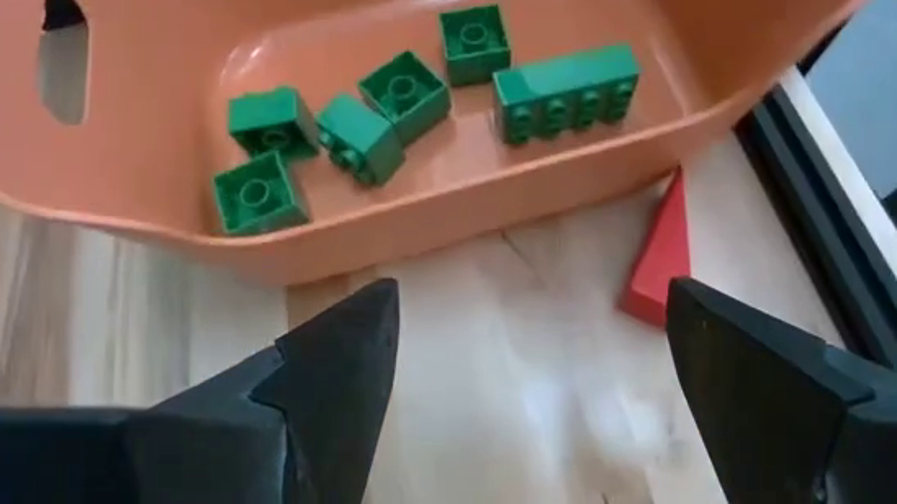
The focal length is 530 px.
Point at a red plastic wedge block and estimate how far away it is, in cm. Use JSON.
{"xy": [657, 256], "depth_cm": 20.5}
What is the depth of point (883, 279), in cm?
20.7
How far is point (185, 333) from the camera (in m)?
0.235
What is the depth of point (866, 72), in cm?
128.7
